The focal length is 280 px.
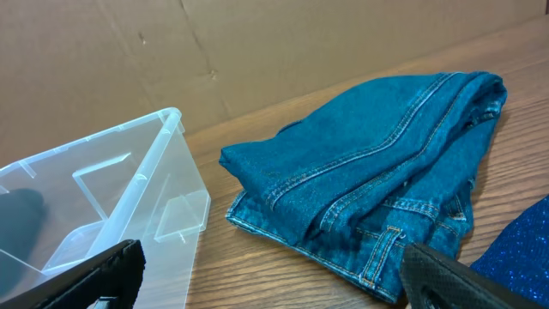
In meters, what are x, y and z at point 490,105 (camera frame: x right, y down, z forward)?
(0.253, -0.056, 0.320)

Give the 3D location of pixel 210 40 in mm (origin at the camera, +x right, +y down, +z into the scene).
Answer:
(-121, -221, 546)

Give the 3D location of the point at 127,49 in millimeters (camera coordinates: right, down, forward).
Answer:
(-285, -205, 544)

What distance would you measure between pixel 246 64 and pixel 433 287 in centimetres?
55.0

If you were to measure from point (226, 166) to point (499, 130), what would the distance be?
0.325 metres

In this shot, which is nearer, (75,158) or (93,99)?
(75,158)

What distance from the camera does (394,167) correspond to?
10.61 inches

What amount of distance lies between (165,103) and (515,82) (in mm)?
616

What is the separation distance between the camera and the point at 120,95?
0.589 m

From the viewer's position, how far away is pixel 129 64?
55.9cm

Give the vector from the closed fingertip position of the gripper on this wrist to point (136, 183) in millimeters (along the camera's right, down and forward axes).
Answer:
(-110, -10, 132)

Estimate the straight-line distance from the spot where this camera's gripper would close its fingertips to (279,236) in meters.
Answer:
0.179

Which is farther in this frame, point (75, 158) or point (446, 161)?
point (75, 158)

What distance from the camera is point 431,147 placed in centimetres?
28.5

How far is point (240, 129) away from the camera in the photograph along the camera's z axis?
0.567 meters

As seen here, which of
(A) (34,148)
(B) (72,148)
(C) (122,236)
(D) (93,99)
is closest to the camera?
(C) (122,236)

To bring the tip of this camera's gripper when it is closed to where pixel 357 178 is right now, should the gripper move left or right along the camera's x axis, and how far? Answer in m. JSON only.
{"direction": "right", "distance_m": 0.078}

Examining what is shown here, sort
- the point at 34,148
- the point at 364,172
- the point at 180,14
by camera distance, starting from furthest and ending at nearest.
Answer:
the point at 34,148
the point at 180,14
the point at 364,172

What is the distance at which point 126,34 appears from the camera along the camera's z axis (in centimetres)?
53.2

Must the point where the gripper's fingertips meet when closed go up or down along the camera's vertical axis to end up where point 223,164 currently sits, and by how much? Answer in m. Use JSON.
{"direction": "up", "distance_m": 0.022}

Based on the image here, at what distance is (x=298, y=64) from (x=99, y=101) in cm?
43.0

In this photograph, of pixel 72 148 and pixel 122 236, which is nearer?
pixel 122 236

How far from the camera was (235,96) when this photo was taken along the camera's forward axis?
1.984 feet

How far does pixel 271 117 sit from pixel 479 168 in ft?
1.191

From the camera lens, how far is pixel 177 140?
1.069 ft

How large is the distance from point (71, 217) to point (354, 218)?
42.7 centimetres

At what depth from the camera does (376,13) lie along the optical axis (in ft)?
1.759
